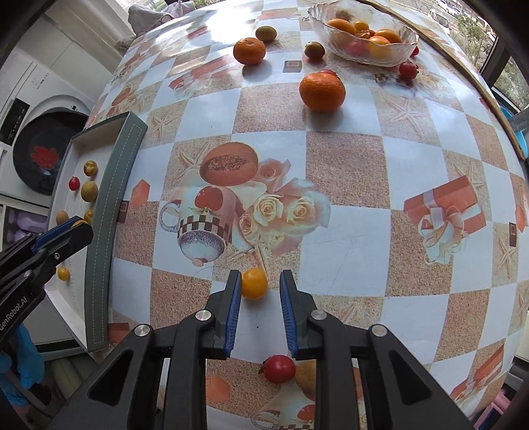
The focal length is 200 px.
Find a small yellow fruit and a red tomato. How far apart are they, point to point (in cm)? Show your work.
Small yellow fruit: at (253, 283), depth ≈ 12.9 cm
Red tomato: at (278, 368), depth ≈ 11.2 cm
Gap across the image ≈ 6.1 cm
Depth gap = 12.9 - 11.2 = 1.7 cm
Total distance = sqrt(gap across the image^2 + depth gap^2) = sqrt(6.1^2 + 1.7^2) = 6.3 cm
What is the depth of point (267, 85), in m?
0.170
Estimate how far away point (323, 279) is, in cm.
13.3
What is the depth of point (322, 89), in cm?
12.3
